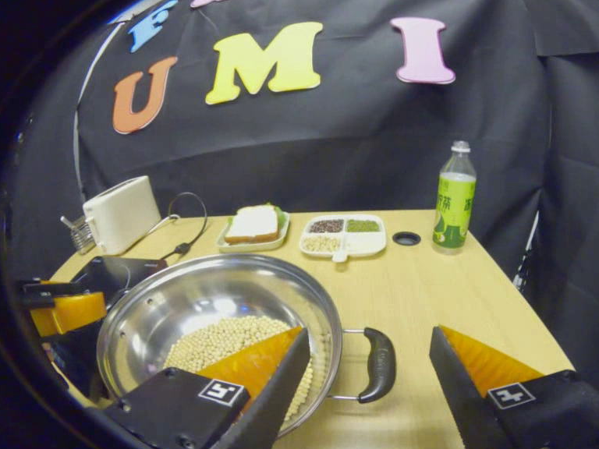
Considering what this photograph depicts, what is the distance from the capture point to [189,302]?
30.8 cm

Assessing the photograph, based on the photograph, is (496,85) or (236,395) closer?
(236,395)

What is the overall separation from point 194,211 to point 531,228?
46.18 inches

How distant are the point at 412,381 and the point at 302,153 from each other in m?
0.664

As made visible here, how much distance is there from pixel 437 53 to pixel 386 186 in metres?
0.503

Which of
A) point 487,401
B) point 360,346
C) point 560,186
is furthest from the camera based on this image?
point 560,186

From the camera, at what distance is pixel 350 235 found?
46.8 cm

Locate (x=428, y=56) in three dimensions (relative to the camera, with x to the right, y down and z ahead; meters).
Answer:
(0.312, -0.557, 0.492)

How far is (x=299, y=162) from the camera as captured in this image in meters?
0.711

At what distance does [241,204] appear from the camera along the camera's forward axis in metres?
0.788

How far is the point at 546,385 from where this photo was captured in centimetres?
3.7

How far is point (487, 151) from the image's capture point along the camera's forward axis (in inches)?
22.09

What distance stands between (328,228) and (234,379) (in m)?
0.435

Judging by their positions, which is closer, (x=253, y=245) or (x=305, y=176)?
(x=253, y=245)

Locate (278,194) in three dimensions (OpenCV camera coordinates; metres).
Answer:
(-0.067, -0.102, 0.760)

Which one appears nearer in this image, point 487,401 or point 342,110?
point 487,401

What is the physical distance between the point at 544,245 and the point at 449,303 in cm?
64.4

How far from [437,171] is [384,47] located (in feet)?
1.521

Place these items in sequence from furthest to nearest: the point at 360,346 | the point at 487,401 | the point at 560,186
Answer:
the point at 560,186 → the point at 360,346 → the point at 487,401

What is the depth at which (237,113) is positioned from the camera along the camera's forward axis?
68.7 cm

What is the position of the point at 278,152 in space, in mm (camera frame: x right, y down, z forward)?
(-69, -235, 708)

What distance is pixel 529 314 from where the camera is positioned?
7.85 inches

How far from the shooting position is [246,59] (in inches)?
24.52
